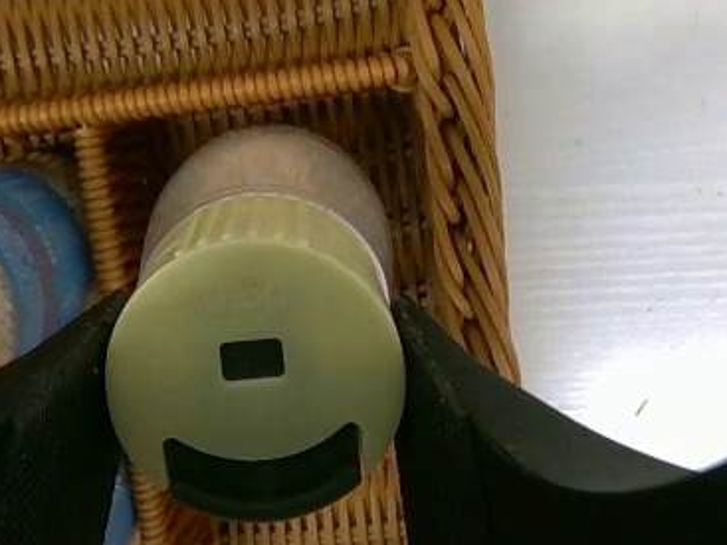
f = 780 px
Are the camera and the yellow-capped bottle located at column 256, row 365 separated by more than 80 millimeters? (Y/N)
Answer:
Y
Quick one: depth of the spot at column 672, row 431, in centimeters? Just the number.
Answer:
27.9
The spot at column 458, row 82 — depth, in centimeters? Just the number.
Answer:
19.0
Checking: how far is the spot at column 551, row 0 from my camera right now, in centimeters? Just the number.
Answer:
24.3
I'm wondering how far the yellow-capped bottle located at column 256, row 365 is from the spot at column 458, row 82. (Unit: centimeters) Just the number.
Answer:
10.3
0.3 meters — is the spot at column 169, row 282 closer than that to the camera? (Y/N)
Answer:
Y
